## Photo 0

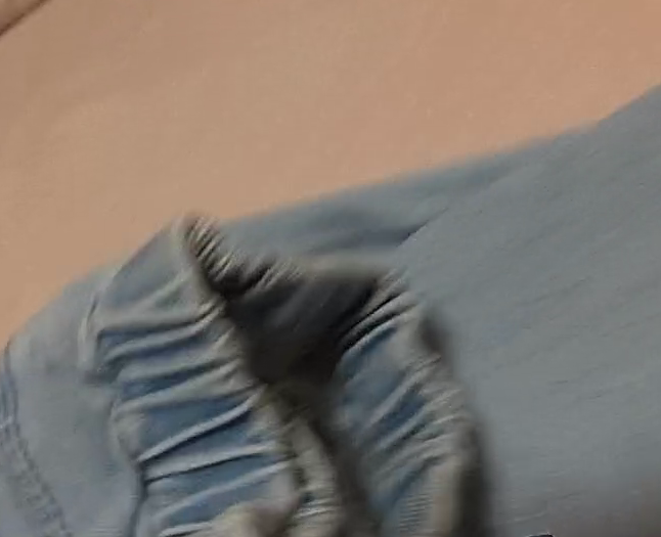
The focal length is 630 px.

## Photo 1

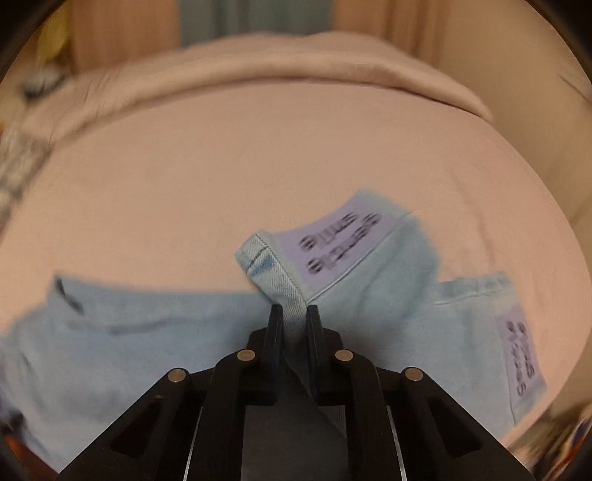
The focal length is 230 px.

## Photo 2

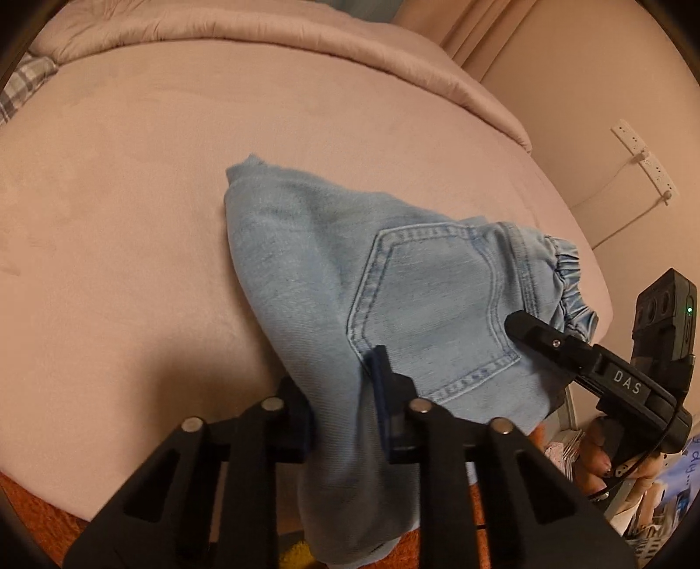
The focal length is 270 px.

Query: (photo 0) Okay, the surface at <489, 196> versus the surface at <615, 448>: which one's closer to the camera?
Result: The surface at <615, 448>.
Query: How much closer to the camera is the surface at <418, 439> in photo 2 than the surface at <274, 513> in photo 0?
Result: 1.9 inches.
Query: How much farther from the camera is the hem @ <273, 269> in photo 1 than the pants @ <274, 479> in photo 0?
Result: 1.3 inches.
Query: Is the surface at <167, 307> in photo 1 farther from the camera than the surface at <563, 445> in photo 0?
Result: Yes.
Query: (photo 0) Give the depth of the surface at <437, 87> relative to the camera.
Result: 8.6 inches.
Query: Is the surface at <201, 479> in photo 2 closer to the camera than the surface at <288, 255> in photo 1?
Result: Yes.
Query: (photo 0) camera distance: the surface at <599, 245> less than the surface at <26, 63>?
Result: Yes.
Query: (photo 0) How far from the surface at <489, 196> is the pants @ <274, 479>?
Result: 3.8 inches.
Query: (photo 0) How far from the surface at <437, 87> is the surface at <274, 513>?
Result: 6.3 inches.
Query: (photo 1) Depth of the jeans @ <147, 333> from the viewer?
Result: 5.4 inches.
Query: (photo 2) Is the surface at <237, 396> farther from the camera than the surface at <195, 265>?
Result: No.
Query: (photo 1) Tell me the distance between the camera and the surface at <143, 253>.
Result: 7.0 inches.
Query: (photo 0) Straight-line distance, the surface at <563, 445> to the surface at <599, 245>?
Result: 2.0 inches.
